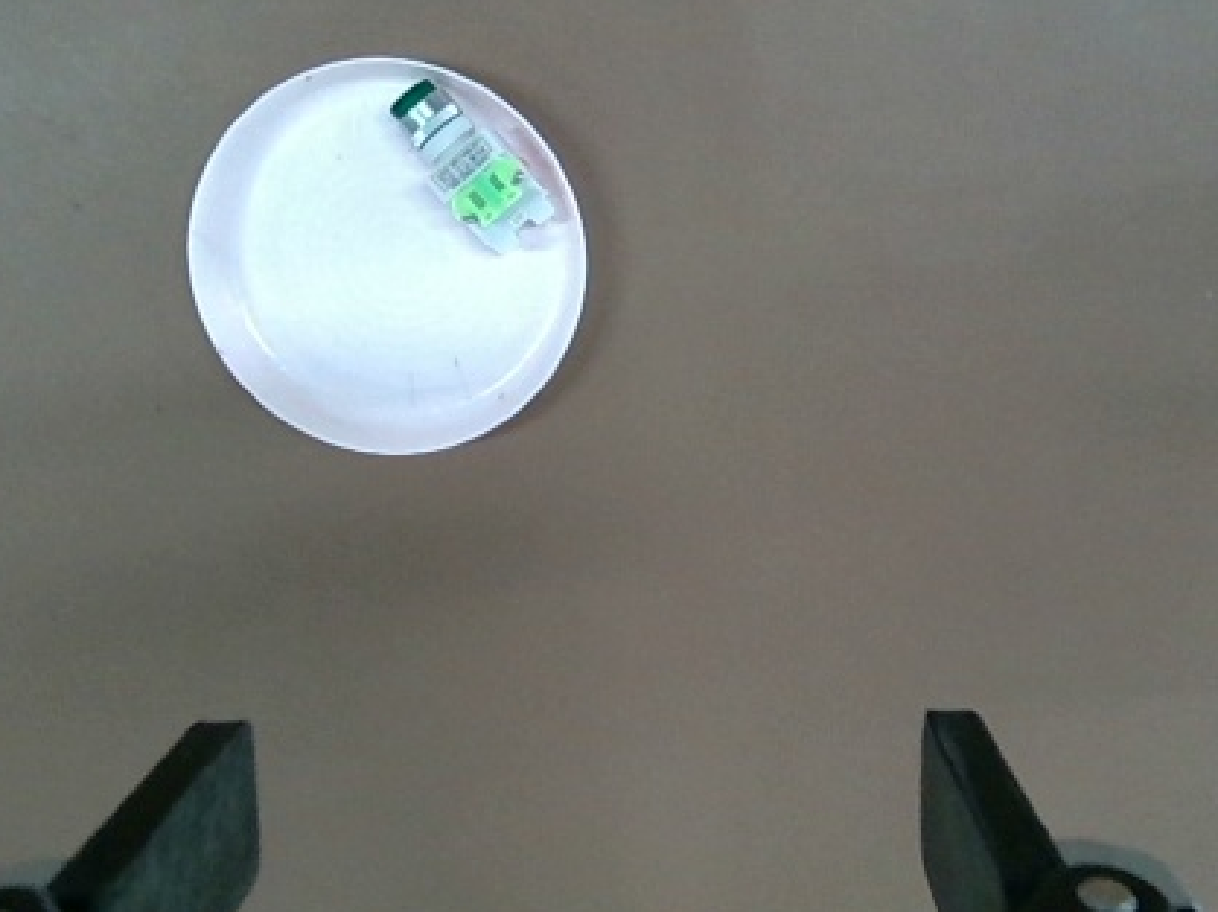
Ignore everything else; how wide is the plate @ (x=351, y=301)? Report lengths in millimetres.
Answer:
185 millimetres
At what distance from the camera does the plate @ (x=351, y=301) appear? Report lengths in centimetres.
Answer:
54.2 centimetres
